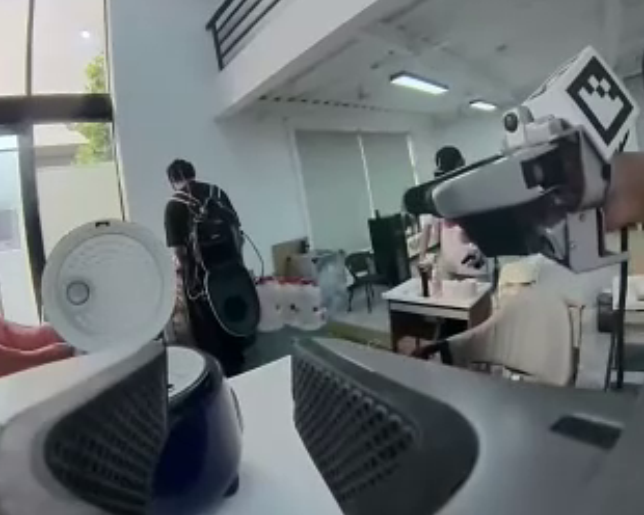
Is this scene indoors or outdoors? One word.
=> Indoors
Which is closer to the camera if you compare the cooker at pixel <190, 435> and the spot at <466, 268>?
=> The cooker at pixel <190, 435>
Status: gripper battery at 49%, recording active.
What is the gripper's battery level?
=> 49%
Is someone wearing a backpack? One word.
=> Yes
Who is nearer to the camera, the spot at <169, 32> or the spot at <273, 42>?
=> The spot at <273, 42>
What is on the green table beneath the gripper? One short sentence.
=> The table beneath the gripper is white, not green, and a dark blue rounded appliance is on it.
